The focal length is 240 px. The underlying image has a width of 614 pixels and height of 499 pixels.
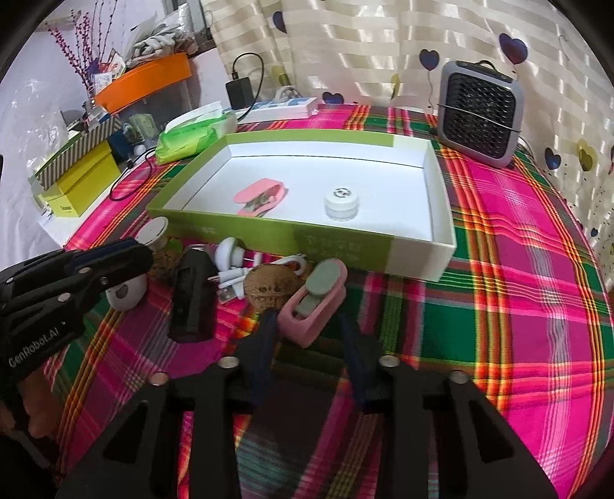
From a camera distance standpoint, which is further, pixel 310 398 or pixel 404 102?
pixel 404 102

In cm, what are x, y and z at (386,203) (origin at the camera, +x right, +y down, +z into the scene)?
(6.9, -4.6, 19.1)

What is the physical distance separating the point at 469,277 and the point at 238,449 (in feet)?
0.584

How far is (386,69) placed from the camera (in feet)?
1.070

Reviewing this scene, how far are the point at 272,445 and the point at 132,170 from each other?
514 millimetres

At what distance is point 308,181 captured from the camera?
8.76 inches

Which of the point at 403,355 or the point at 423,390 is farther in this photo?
the point at 403,355

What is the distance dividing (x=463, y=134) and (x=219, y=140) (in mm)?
313

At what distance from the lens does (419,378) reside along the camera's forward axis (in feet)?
0.212

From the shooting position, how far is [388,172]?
8.64 inches

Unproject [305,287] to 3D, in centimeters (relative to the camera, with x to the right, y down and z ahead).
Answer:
(0.0, 1.6, 12.2)

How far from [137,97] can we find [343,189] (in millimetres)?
515

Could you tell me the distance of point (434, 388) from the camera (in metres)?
0.063

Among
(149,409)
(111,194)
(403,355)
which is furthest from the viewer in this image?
(111,194)

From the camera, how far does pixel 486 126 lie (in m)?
0.195

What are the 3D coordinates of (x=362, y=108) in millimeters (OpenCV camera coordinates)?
(112, -297, 395)

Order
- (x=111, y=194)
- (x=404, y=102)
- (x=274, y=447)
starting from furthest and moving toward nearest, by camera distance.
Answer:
(x=404, y=102)
(x=111, y=194)
(x=274, y=447)

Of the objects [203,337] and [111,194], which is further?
[111,194]

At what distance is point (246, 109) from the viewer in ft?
1.303

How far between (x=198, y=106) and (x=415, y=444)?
2.459 feet

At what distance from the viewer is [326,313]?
4.65 inches

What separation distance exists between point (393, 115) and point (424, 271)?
14.42 inches

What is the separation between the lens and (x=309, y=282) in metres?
0.123
